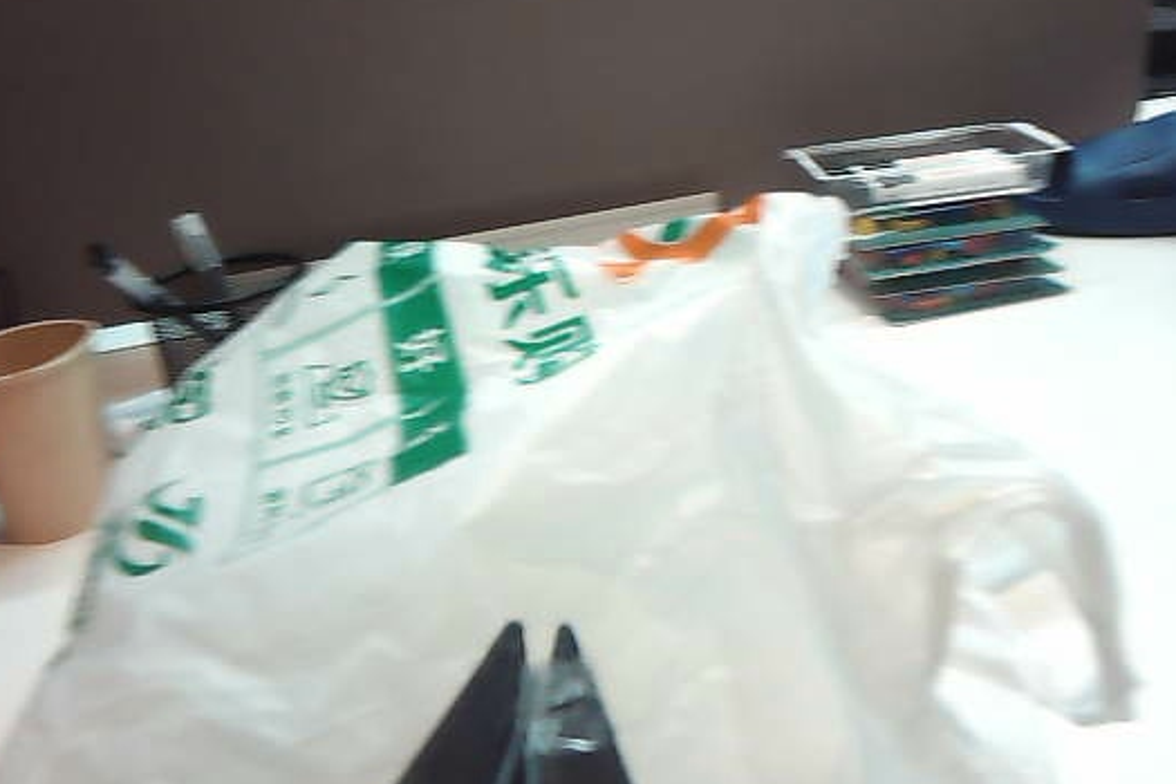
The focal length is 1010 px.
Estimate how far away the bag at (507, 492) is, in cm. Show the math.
Physical size: about 25.5 cm
Edge pixels: (110, 492), (1071, 492)
Size in the image = 1071 - 110 = 961 px
Distance = focal length * physical size / size in the image = 1010 * 25.5 / 961 = 26.8 cm
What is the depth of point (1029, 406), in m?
0.53
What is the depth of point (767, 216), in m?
0.28
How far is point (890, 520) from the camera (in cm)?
22.0
